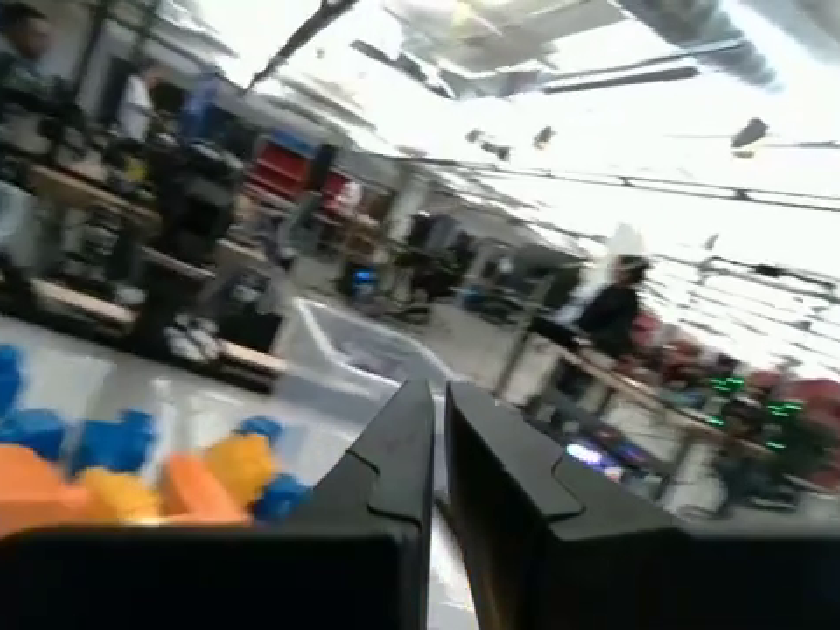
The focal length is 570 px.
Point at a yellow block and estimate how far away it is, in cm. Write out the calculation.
Location: (125, 501)
Endpoints: (90, 495), (156, 495)
Span in pixels = 156 − 90 = 66 px
Physical span ≈ 4.4 cm
Depth = focal length × physical span ÷ span in pixels = 570 × 4.4 ÷ 66 = 38.0 cm
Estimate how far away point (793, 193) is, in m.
3.77
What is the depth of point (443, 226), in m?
5.07
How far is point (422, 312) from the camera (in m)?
5.11
